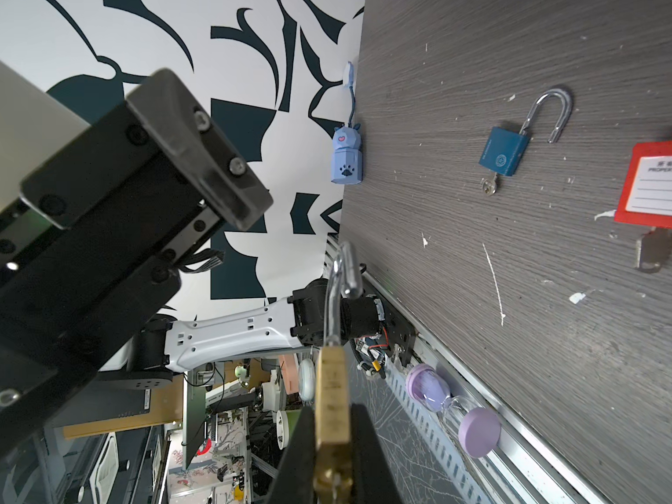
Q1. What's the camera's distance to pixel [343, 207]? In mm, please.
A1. Maybe 683 mm.

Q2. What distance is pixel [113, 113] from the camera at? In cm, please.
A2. That's 11.3 cm.

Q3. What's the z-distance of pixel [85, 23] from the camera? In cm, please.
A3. 51.0 cm from the camera.

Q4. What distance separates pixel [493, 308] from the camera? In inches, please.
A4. Looks like 11.8 in.

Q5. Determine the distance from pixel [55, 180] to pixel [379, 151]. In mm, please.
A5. roughly 477 mm

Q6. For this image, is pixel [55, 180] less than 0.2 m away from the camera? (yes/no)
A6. Yes

